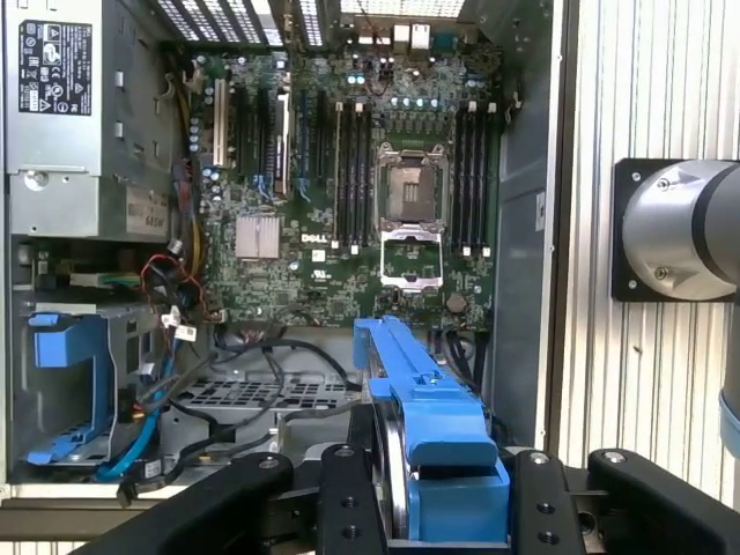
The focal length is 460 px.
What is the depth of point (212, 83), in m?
0.47
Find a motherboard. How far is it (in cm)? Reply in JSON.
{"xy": [348, 164], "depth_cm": 48.1}
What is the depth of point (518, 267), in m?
0.41
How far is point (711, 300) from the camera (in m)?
0.52
